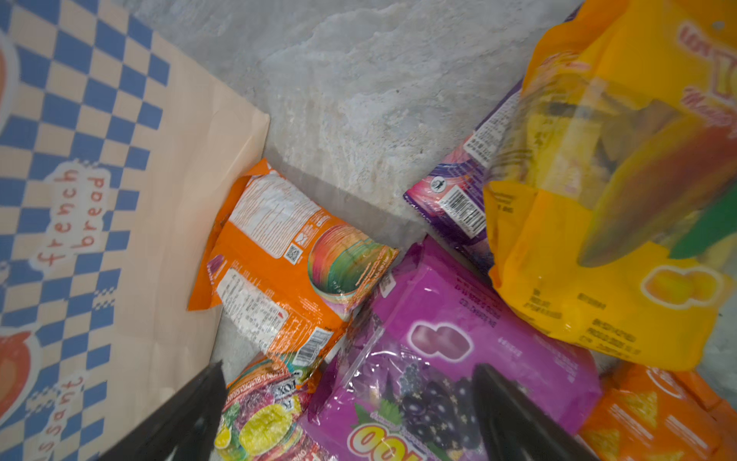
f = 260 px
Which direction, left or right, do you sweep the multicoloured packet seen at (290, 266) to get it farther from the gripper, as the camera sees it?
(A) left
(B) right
A
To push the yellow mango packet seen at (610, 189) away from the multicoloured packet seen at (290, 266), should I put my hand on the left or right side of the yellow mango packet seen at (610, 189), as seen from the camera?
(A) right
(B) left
B
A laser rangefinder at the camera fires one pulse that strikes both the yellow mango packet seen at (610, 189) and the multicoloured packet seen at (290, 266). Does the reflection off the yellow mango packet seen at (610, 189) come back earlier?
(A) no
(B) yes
B
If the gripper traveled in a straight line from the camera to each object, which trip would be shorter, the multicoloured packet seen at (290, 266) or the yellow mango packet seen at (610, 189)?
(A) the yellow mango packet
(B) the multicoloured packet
A
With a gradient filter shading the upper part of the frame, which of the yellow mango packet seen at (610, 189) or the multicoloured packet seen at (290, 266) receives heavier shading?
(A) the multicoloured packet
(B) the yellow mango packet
B
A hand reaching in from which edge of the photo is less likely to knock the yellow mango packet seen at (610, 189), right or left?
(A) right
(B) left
B
